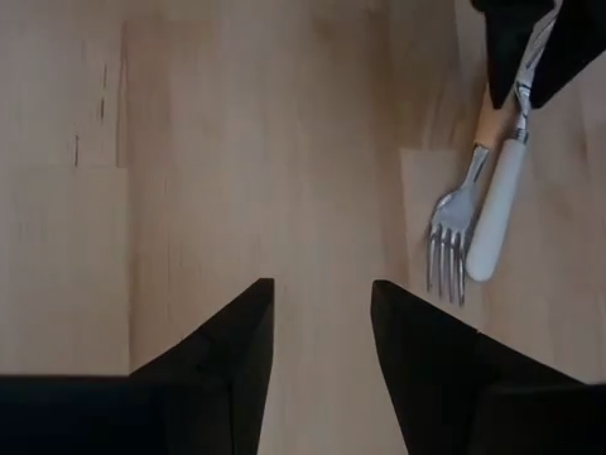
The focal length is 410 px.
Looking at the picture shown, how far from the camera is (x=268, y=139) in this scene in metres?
0.202

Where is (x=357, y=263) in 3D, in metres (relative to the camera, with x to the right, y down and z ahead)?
(0.028, 0.018, 0.209)

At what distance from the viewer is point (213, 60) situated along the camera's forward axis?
0.648 ft

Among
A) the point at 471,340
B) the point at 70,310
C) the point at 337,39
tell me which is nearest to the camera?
the point at 471,340

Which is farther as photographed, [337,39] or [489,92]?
[489,92]

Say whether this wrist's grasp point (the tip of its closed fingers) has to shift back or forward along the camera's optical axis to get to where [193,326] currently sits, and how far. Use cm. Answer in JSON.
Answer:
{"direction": "forward", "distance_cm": 7.1}

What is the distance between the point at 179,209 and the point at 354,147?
0.310 feet

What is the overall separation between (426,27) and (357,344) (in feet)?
0.603

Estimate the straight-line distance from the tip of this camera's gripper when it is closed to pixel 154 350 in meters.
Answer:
0.102

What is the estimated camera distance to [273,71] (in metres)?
0.207

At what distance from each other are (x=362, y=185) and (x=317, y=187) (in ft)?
0.083

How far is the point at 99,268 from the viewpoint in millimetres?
171

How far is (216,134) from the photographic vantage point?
0.635 ft

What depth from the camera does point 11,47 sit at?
0.559ft

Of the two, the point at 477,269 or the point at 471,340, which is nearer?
the point at 471,340

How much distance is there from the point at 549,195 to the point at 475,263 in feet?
0.249

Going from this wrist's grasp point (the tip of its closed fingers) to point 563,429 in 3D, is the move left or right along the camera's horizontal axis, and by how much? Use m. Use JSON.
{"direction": "right", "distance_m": 0.021}

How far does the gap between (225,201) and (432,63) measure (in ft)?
0.479

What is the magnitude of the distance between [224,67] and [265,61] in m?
0.022

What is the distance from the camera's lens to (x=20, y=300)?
0.160 metres

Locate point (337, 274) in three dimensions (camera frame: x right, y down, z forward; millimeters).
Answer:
(17, 24, 205)

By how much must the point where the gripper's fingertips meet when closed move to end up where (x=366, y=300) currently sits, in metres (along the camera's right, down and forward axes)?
(0.025, 0.017, 0.098)

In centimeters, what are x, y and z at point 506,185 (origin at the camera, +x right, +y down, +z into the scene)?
(11.7, -2.4, 23.7)

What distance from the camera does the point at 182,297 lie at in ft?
0.591

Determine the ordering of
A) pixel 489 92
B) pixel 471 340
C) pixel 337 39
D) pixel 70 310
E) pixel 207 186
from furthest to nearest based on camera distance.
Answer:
pixel 489 92, pixel 337 39, pixel 207 186, pixel 70 310, pixel 471 340

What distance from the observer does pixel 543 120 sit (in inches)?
10.20
